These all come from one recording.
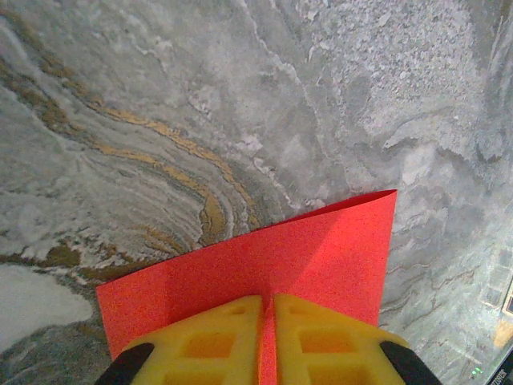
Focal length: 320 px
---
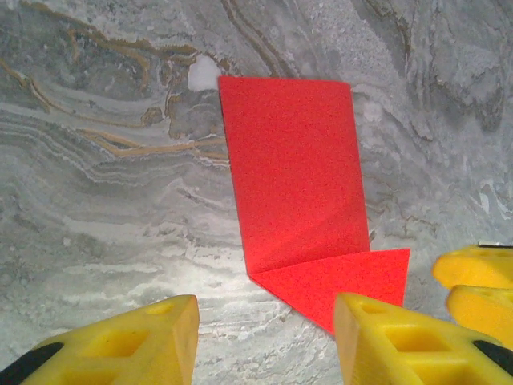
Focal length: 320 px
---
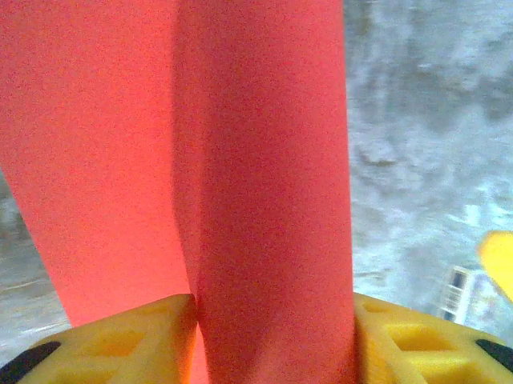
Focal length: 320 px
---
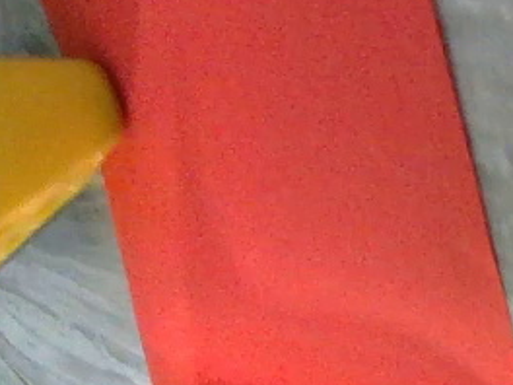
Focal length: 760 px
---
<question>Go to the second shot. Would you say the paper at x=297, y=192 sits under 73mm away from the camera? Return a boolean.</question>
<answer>False</answer>
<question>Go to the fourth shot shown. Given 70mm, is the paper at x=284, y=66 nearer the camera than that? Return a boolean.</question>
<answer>False</answer>
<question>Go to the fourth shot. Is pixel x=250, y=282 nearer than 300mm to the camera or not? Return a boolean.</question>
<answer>True</answer>
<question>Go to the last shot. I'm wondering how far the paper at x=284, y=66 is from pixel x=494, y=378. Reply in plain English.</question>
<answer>I'd say 54mm.</answer>
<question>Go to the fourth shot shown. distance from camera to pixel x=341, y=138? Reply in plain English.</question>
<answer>Approximately 109mm.</answer>
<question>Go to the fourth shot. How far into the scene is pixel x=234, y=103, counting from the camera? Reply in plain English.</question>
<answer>Roughly 125mm.</answer>
